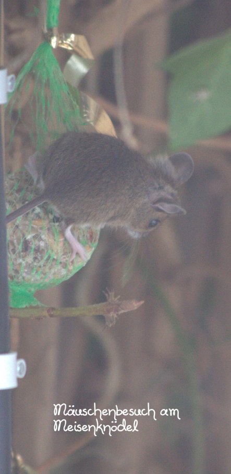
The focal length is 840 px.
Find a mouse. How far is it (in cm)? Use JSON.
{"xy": [106, 185], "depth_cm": 46.8}
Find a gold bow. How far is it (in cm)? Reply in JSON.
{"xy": [78, 73], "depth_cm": 48.7}
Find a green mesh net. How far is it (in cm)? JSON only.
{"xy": [45, 98], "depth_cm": 53.2}
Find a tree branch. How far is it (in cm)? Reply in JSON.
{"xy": [81, 311], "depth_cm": 42.4}
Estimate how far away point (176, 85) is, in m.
0.403
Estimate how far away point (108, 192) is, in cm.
47.1
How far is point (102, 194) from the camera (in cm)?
46.7
